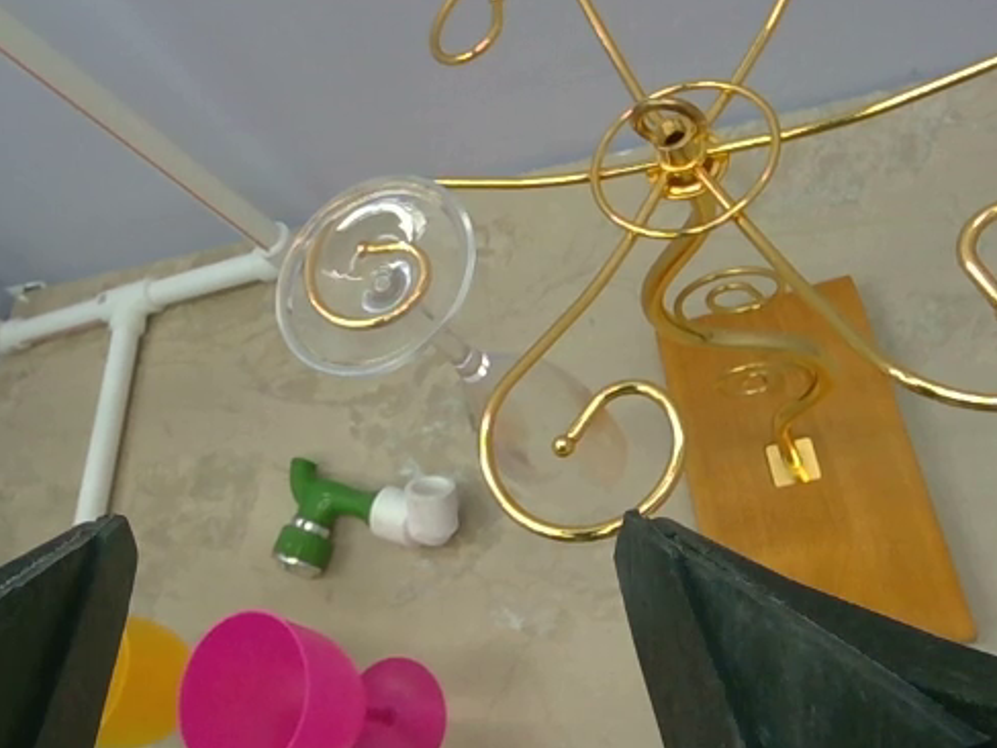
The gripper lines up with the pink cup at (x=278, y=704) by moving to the left.
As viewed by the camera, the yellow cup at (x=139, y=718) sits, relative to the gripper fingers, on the left.
